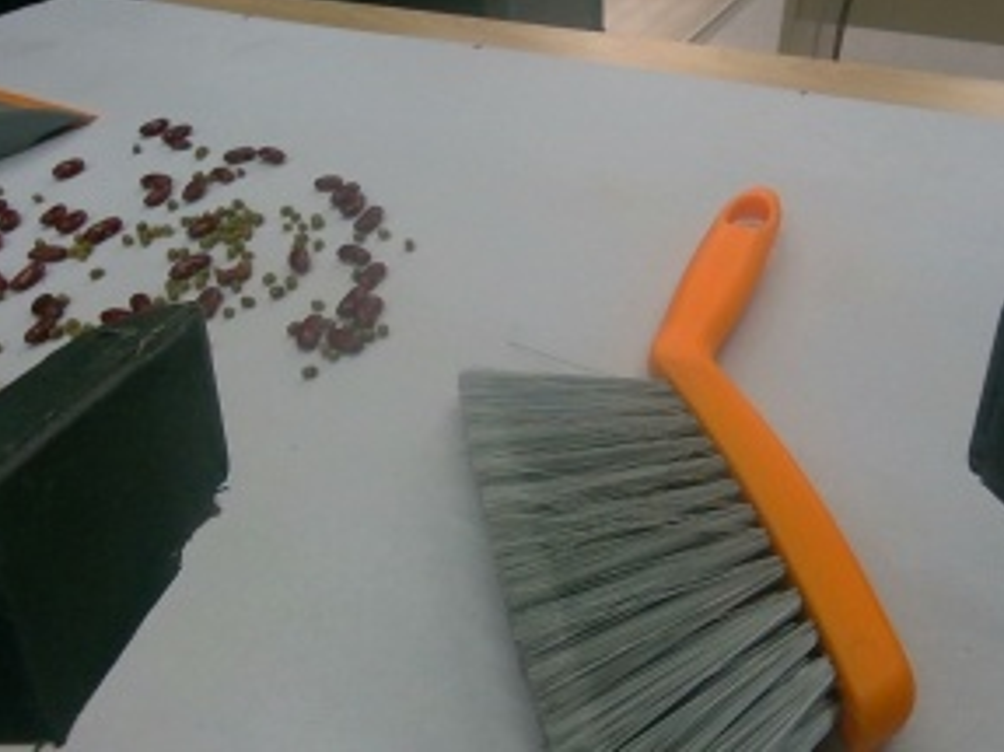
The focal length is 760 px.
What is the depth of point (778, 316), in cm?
26.2
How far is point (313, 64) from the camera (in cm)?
47.3
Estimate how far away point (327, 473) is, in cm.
21.9
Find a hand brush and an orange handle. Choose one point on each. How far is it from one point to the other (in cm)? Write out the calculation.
Hand brush: pixel (704, 634), depth ≈ 16.7 cm
Orange handle: pixel (858, 638), depth ≈ 15.9 cm
Offset across the image ≈ 3.1 cm
Depth offset = 16.7 - 15.9 = 0.8 cm
Distance = sqrt(offset across the image^2 + depth offset^2) = sqrt(3.1^2 + 0.8^2) = 3.2 cm
